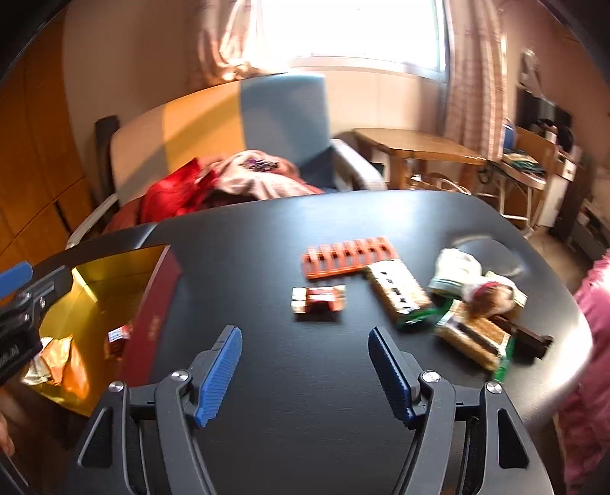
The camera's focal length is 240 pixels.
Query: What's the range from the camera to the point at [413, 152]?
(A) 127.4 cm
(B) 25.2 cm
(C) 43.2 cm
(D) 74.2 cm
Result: D
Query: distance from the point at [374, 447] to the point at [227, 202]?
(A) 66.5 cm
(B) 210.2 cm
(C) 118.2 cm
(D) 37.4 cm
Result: A
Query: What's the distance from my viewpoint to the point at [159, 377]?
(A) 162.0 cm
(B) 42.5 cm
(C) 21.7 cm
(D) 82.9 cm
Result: C
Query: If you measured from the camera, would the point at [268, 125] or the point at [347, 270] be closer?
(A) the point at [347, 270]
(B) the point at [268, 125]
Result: A
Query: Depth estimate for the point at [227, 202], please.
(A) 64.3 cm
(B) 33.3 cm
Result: A
